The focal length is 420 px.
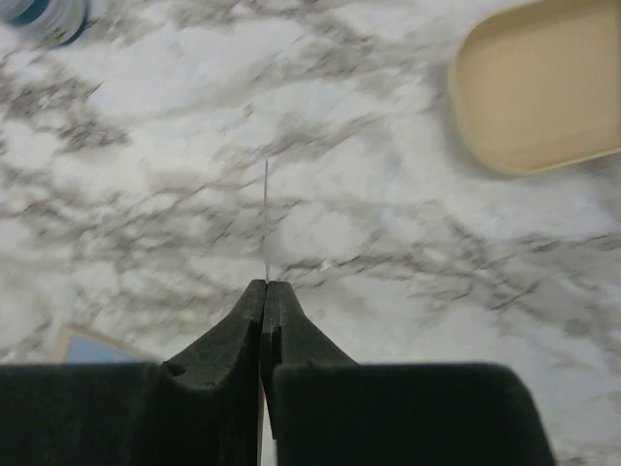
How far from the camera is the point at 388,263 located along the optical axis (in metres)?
0.315

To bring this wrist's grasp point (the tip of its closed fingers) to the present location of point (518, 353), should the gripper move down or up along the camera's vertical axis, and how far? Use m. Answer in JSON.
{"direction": "down", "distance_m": 0.067}

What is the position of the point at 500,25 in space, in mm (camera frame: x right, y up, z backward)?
(125, 137, -283)

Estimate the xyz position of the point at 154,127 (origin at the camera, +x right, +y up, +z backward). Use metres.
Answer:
(-0.127, 0.086, -0.336)

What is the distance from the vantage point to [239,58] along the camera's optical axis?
0.324 metres

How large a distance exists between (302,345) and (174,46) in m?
0.318

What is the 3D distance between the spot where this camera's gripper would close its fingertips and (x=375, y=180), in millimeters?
185

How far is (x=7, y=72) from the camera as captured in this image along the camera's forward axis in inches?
13.88

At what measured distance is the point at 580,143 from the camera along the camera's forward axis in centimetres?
29.0

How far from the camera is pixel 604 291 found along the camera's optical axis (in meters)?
0.296

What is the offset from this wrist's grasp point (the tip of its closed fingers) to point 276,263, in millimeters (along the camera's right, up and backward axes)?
(-13, -4, -178)

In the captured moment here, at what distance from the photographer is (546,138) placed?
293mm

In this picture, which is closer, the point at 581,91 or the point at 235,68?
the point at 581,91

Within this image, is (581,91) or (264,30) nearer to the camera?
(581,91)

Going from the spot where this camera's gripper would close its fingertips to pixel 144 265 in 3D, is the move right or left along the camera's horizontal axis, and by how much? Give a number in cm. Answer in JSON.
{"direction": "left", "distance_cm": 12.4}

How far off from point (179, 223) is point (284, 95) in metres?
0.131

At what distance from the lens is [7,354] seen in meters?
0.364

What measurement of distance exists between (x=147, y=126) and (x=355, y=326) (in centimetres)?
23.0

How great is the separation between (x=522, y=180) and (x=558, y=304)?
0.296 ft

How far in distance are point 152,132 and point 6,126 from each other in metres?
0.142

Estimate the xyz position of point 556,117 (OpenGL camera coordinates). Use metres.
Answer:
(0.166, 0.078, -0.291)

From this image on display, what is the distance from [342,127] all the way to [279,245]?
100mm

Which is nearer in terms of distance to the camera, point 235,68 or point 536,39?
point 536,39

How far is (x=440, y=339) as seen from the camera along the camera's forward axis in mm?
312

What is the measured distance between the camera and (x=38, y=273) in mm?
356
